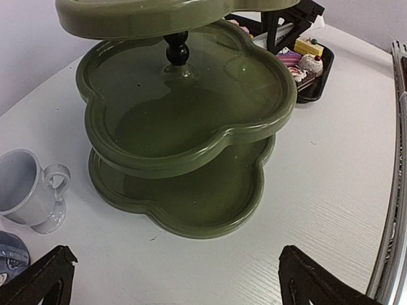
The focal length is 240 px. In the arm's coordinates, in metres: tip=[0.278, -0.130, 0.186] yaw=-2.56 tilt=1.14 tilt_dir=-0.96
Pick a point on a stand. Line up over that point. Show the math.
Stand: at (206, 210)
Going straight down, the gripper lands at: (189, 291)
Offset right in the picture ≈ 0.022 m
Offset up in the picture ≈ 0.099 m
Picture right, in the arm's axes = (cos(yaw), sin(yaw)) = (cos(-2.56), sin(-2.56)) = (-0.836, -0.549)
Picture up, in the arm's axes = (-sin(yaw), cos(yaw)) = (0.549, -0.836)
Move = offset right * picture right + offset up * picture up = 0.022 * (-0.836, -0.549) + 0.099 * (0.549, -0.836) = (0.036, -0.095) m
Target = tip + move = (0.278, -0.130) + (0.036, -0.095) = (0.314, -0.225) m
Distance to move = sqrt(0.036^2 + (-0.095)^2) = 0.102 m
Lined up before the move (within 0.02 m)? 0.102 >= 0.02, so no
